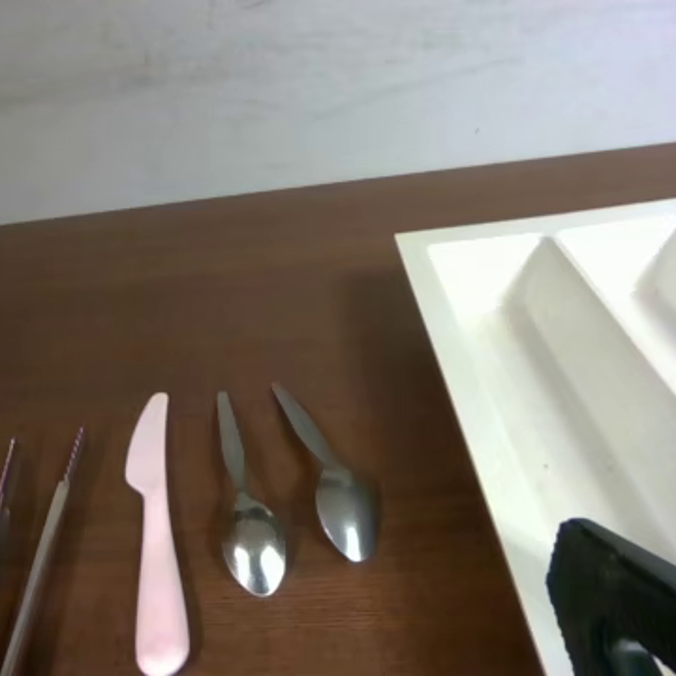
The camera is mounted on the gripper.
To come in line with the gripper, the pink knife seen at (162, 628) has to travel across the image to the right.
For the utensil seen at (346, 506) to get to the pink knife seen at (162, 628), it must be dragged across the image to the left.
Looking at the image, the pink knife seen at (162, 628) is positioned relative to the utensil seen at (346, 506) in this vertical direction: down.
